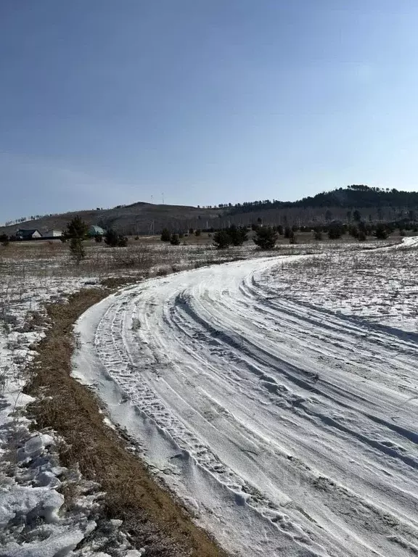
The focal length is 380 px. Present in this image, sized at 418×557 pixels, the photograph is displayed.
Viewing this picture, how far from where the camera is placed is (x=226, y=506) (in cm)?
342

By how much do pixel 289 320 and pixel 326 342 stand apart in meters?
1.83

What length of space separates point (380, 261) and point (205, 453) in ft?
74.7

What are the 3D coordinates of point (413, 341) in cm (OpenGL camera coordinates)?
(381, -117, -706)

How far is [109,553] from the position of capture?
2797mm

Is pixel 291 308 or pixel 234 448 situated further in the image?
pixel 291 308

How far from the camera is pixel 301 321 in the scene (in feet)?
29.8

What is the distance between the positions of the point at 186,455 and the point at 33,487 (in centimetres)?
153

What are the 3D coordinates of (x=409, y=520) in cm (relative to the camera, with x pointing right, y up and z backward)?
(168, -203, -318)

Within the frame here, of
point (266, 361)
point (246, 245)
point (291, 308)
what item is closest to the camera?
point (266, 361)

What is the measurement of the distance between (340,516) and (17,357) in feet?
20.0

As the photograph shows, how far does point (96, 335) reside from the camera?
29.9ft

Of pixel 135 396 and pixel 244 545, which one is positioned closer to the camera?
pixel 244 545

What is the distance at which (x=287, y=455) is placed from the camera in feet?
13.6

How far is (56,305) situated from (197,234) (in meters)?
67.4

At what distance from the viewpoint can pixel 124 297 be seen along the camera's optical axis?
14.2 meters

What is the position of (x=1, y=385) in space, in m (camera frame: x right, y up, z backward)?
(-3.16, -1.63, -5.77)

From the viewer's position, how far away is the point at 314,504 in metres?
3.39

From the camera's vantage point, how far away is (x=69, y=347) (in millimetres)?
8203

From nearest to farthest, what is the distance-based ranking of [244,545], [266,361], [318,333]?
[244,545]
[266,361]
[318,333]

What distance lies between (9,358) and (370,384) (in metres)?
6.25

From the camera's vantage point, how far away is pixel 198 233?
79312 millimetres

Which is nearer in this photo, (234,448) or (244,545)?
(244,545)
